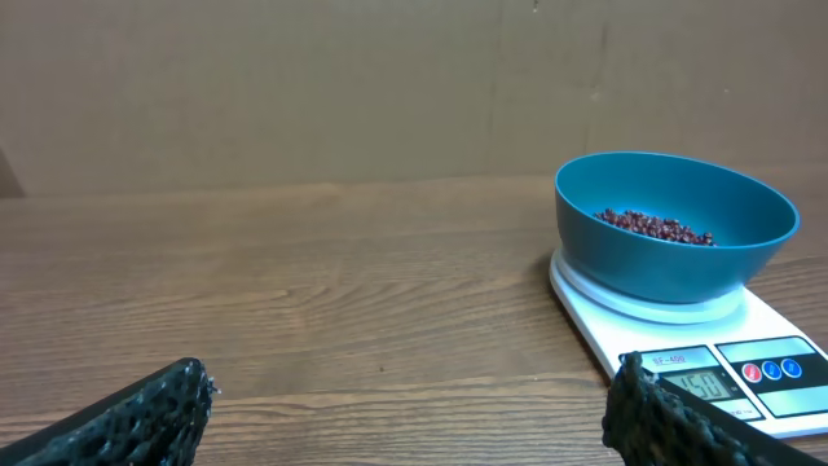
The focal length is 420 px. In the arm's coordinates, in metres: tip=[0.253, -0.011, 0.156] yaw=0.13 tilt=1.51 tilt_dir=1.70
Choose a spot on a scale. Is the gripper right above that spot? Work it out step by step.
Scale: at (705, 356)
Going straight down, the gripper lands: below the picture
Gap right in the picture ≈ 0.199 m
Gap up in the picture ≈ 0.139 m
Picture right, in the arm's axes = (cos(yaw), sin(yaw)) = (cos(0.13), sin(0.13)) = (0.992, 0.130)
Picture up, in the arm's axes = (-sin(yaw), cos(yaw)) = (-0.130, 0.992)
Move = gap right × picture right + gap up × picture up = 0.199 × (0.992, 0.130) + 0.139 × (-0.130, 0.992) = (0.179, 0.164) m
Target = tip + move = (0.253, -0.011) + (0.179, 0.164) = (0.432, 0.153) m
Length of the move = √(0.179² + 0.164²) = 0.243 m
Lined up (within 0.02 m)? 0.243 ≥ 0.02, so no
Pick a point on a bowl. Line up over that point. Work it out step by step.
Bowl: at (673, 225)
Going straight down, the gripper lands: below the picture
Gap right in the picture ≈ 0.235 m
Gap up in the picture ≈ 0.267 m
Picture right, in the arm's axes = (cos(yaw), sin(yaw)) = (cos(0.13), sin(0.13)) = (0.992, 0.130)
Picture up, in the arm's axes = (-sin(yaw), cos(yaw)) = (-0.130, 0.992)
Move = gap right × picture right + gap up × picture up = 0.235 × (0.992, 0.130) + 0.267 × (-0.130, 0.992) = (0.198, 0.295) m
Target = tip + move = (0.253, -0.011) + (0.198, 0.295) = (0.451, 0.284) m
Length of the move = √(0.198² + 0.295²) = 0.355 m
Lined up before moving (within 0.02 m)? 0.355 ≥ 0.02, so no
